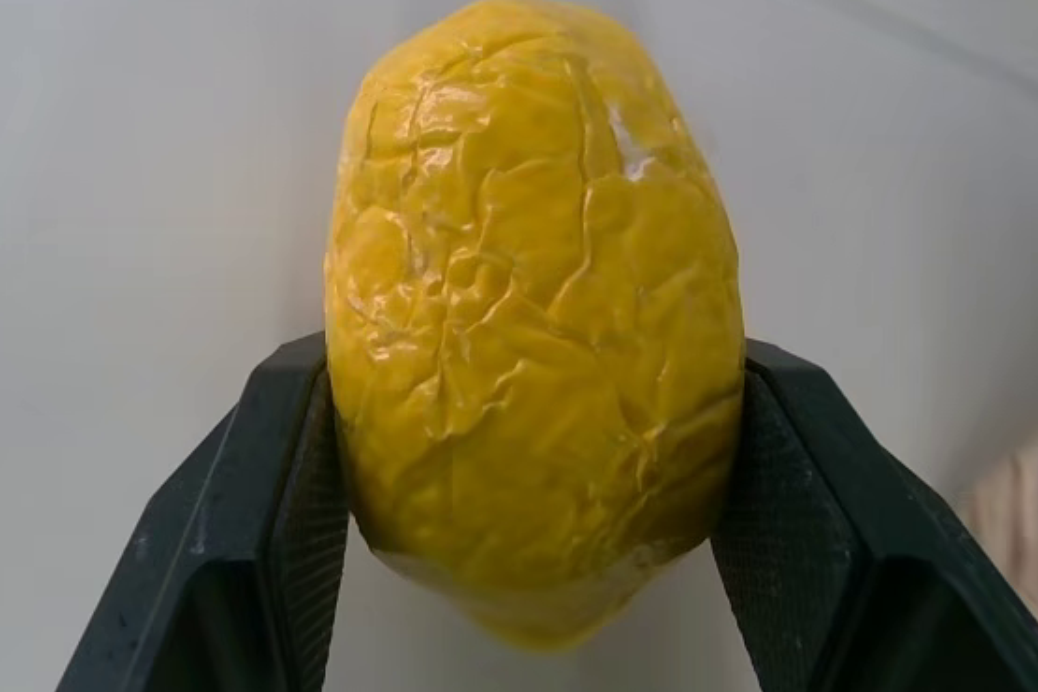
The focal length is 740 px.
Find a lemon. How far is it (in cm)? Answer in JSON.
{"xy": [533, 317], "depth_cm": 6.9}
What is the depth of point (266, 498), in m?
0.064
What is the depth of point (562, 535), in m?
0.069
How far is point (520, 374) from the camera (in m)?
0.068
